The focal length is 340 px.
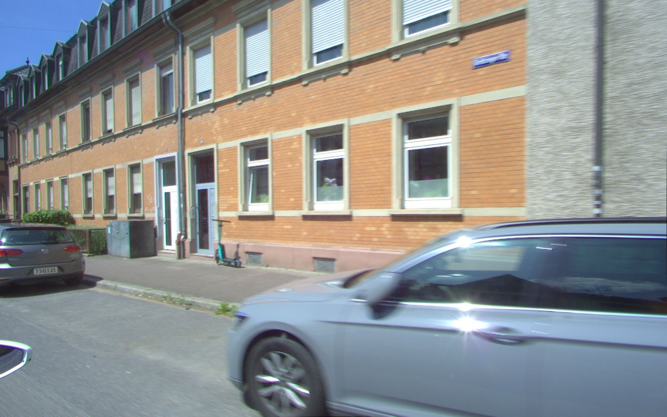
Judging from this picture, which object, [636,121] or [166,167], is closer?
[636,121]

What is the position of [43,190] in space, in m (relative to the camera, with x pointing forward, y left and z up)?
(20.42, 17.39, 1.42)

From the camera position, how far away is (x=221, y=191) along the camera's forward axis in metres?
10.2

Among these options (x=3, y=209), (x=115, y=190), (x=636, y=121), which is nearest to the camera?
(x=636, y=121)

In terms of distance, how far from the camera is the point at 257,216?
9.27m

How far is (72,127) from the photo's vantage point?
57.4 feet

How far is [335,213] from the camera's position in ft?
25.6

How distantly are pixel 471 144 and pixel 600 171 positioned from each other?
6.34 ft

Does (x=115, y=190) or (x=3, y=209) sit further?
(x=3, y=209)

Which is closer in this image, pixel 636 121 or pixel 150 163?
pixel 636 121

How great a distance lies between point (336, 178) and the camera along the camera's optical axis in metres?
8.71

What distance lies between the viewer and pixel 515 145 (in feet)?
19.0

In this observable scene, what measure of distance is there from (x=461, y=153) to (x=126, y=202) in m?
13.3

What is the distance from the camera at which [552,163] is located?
5502mm

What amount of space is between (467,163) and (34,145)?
86.0 ft

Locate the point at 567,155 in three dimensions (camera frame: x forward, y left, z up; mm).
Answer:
(5399, -3700, 906)

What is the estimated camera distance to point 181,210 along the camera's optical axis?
1130cm

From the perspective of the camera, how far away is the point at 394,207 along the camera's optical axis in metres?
7.00

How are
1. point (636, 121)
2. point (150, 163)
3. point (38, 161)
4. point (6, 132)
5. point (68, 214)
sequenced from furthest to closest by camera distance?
point (6, 132), point (38, 161), point (68, 214), point (150, 163), point (636, 121)

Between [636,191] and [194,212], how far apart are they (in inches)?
430

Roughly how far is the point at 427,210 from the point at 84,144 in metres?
17.1

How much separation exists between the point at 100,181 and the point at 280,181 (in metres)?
11.4

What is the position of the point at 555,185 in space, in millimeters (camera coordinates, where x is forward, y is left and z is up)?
(5481, -3564, 453)
